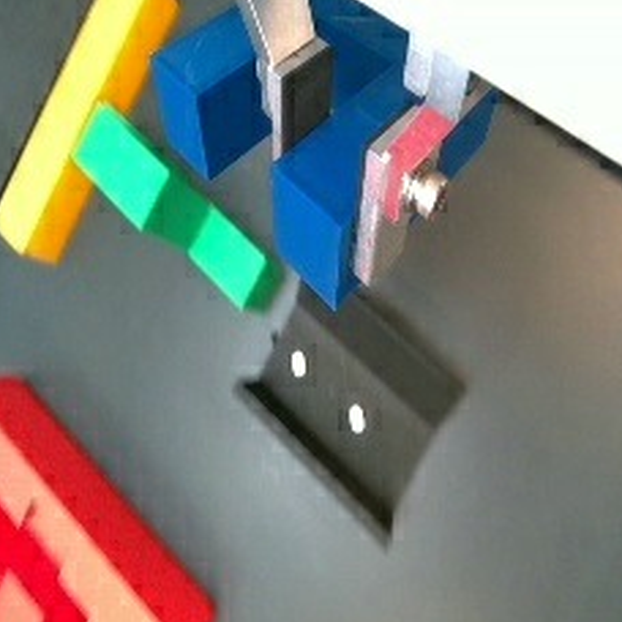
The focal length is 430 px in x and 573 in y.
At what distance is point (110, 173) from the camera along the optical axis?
0.25 meters

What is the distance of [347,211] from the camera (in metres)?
0.14

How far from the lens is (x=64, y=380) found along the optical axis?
0.36m

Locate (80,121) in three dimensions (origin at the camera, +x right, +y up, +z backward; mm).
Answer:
(-181, 112, -329)

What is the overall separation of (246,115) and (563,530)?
0.894 ft

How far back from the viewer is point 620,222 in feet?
0.92

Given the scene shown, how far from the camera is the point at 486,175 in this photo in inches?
11.81

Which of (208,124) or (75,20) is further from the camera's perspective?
(75,20)

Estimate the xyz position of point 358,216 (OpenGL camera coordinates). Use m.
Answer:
(0.015, 0.022, -0.134)

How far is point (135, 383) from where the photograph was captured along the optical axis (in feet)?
1.14

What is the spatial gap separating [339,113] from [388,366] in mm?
158

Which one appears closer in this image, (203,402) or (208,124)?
(208,124)

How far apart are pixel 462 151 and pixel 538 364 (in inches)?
6.18

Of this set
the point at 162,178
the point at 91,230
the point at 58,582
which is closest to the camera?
the point at 162,178

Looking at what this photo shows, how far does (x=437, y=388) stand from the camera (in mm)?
270

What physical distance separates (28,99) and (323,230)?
361 mm

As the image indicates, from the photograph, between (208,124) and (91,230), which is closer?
(208,124)

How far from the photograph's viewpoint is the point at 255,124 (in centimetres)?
19.4

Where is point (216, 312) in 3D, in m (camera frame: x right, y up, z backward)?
(-0.074, -0.001, -0.336)

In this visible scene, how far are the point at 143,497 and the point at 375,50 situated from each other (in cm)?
29.8

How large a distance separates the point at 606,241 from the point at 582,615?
0.18m

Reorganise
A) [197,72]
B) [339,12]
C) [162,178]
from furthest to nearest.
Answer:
1. [162,178]
2. [339,12]
3. [197,72]

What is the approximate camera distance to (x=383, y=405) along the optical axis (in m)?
0.30
